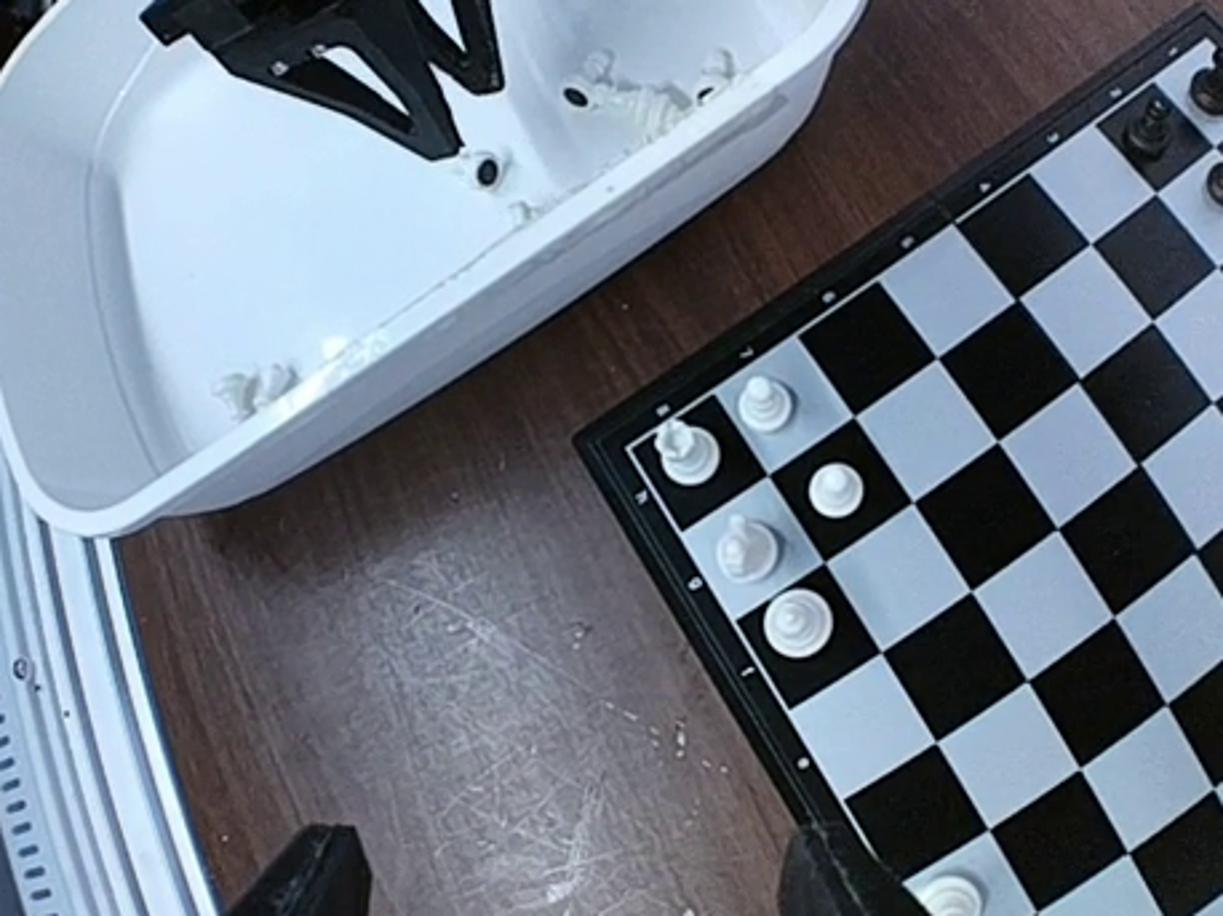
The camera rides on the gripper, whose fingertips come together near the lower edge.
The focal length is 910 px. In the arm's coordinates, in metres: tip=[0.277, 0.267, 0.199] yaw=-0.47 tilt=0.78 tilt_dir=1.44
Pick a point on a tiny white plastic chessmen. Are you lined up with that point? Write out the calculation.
Tiny white plastic chessmen: at (797, 620)
Going straight down, the gripper lands at: (752, 748)
Error right in the picture ≈ 0.015 m
Error up in the picture ≈ 0.037 m
Picture right, in the arm's axes = (cos(yaw), sin(yaw)) = (cos(-0.47), sin(-0.47)) = (0.892, -0.453)
Picture up, in the arm's axes = (-sin(yaw), cos(yaw)) = (0.453, 0.892)
Move = error right × picture right + error up × picture up = 0.015 × (0.892, -0.453) + 0.037 × (0.453, 0.892) = (0.030, 0.026) m
Goal = tip + move = (0.277, 0.267) + (0.030, 0.026) = (0.307, 0.293) m
Length of the move = √(0.030² + 0.026²) = 0.040 m
Lined up (within 0.02 m)? 0.040 ≥ 0.02, so no
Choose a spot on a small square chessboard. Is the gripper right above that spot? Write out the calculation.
Small square chessboard: at (1098, 693)
Going straight down, the gripper lands at: (752, 748)
Error right in the picture ≈ 0.103 m
Error up in the picture ≈ 0.007 m
Picture right, in the arm's axes = (cos(yaw), sin(yaw)) = (cos(-0.47), sin(-0.47)) = (0.892, -0.453)
Picture up, in the arm's axes = (-sin(yaw), cos(yaw)) = (0.453, 0.892)
Move = error right × picture right + error up × picture up = 0.103 × (0.892, -0.453) + 0.007 × (0.453, 0.892) = (0.095, -0.040) m
Goal = tip + move = (0.277, 0.267) + (0.095, -0.040) = (0.372, 0.227) m
Length of the move = √(0.095² + (-0.040)²) = 0.103 m
Lined up (within 0.02 m)? 0.103 ≥ 0.02, so no
